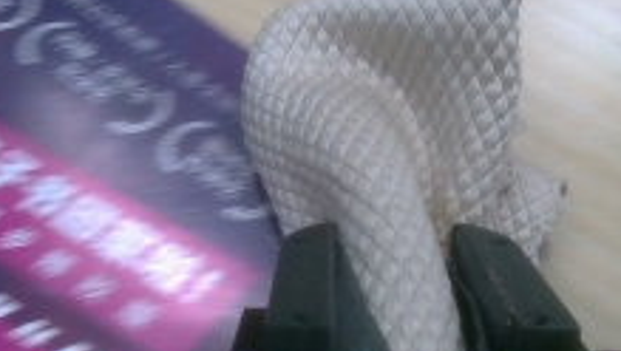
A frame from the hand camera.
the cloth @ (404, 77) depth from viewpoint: 10.8 centimetres
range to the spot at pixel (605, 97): 15.2 centimetres
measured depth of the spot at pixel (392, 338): 7.7 centimetres
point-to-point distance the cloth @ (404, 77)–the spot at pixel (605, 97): 7.2 centimetres
